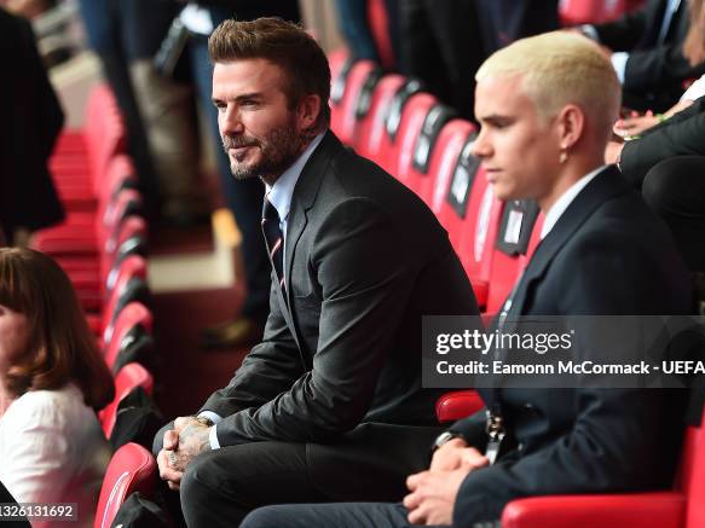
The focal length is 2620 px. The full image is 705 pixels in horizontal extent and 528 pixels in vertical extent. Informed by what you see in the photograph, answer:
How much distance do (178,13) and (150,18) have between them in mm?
504

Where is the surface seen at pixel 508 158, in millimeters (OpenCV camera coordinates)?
(201, -135, 3373)

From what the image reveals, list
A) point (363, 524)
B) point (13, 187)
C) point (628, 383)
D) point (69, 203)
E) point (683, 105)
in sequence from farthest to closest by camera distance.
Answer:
1. point (69, 203)
2. point (13, 187)
3. point (683, 105)
4. point (363, 524)
5. point (628, 383)

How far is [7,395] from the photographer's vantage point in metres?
4.79

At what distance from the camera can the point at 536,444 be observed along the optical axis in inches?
133

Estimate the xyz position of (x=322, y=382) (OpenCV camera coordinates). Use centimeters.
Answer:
(-5, 18, 407)

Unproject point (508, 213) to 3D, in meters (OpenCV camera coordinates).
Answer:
(0.33, -0.11, 5.61)

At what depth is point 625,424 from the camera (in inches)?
123

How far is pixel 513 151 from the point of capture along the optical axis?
11.0 feet

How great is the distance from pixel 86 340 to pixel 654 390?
1.96 meters

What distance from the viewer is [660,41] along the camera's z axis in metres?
6.64

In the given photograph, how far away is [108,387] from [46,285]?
0.24 meters

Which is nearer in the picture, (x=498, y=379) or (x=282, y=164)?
(x=498, y=379)

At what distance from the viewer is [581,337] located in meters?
3.17

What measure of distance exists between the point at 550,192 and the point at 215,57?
1.18m

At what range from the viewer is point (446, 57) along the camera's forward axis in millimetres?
9523

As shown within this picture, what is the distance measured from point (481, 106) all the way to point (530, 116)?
106 millimetres

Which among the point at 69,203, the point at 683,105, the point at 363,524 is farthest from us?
the point at 69,203

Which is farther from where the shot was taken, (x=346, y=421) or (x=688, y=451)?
(x=346, y=421)

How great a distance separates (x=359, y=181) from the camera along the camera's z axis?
4.25 m

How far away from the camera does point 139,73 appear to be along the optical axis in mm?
12634

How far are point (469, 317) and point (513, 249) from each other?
45.0 inches

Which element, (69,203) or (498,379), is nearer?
(498,379)
